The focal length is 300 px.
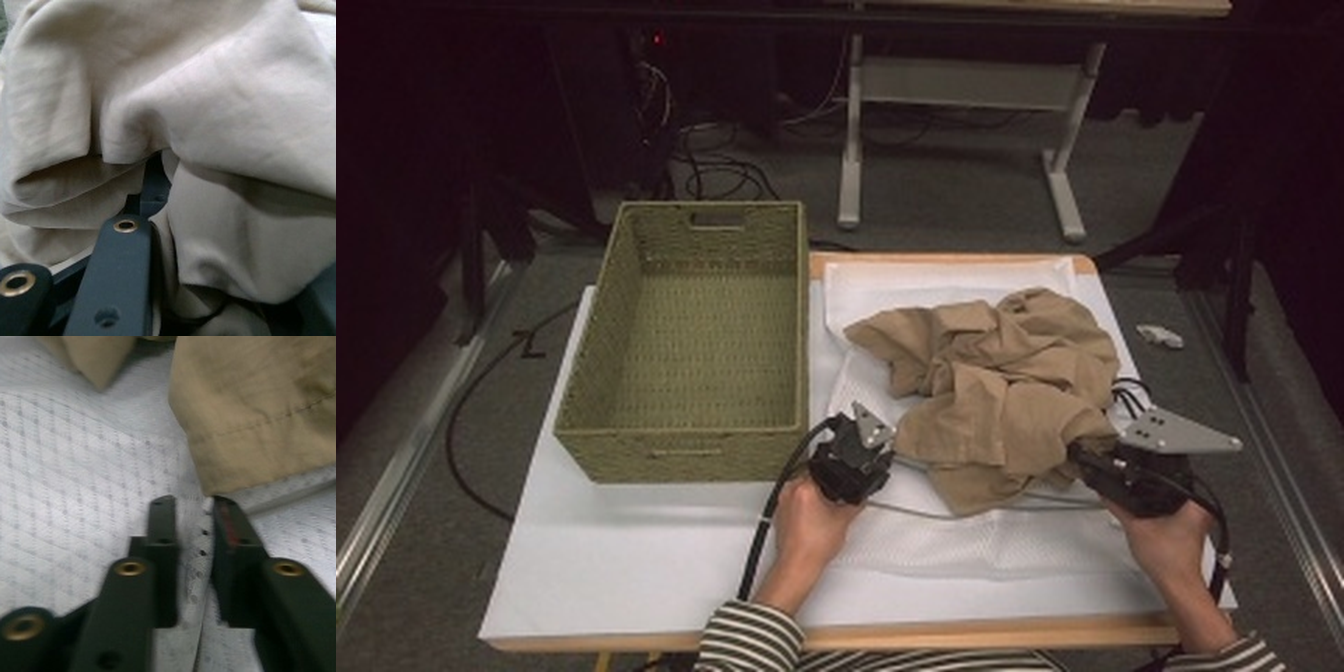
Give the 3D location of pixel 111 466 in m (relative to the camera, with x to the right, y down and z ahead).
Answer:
(-0.024, -0.015, 0.126)

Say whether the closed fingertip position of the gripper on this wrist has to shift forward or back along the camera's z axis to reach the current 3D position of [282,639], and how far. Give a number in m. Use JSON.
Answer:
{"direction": "back", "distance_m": 0.055}

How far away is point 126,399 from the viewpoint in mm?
160

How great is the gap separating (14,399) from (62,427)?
0.024 metres

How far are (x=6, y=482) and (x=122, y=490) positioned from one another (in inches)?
1.70

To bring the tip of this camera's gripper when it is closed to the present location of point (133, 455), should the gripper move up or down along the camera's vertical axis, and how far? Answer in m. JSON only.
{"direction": "up", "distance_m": 0.028}

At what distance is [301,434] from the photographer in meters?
0.095

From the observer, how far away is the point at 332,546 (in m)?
0.110

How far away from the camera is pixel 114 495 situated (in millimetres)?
119

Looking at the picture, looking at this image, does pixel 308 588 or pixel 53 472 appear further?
pixel 53 472

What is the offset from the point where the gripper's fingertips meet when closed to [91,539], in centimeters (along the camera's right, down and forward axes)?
(-3.4, 0.5, -0.8)

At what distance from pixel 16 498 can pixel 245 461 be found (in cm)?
8.2

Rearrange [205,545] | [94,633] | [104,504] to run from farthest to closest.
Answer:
[104,504] > [205,545] > [94,633]

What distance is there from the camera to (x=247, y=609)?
76 millimetres

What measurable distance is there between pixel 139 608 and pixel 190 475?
0.079m

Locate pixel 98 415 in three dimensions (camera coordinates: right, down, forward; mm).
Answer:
(-33, -42, 144)

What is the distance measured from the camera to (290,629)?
5.6cm

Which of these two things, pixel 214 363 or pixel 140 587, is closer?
pixel 140 587

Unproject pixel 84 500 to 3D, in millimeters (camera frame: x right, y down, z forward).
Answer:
(-32, -1, 115)

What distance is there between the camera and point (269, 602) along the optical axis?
0.066m

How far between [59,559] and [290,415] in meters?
0.087

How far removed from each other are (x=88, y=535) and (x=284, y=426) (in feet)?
0.244

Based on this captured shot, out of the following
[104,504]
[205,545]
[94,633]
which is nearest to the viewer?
[94,633]

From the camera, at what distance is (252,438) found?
0.320 feet

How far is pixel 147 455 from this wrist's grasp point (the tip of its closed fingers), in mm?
38

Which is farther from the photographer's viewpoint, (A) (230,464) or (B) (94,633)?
(A) (230,464)

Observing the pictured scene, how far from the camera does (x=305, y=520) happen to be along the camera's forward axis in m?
0.117
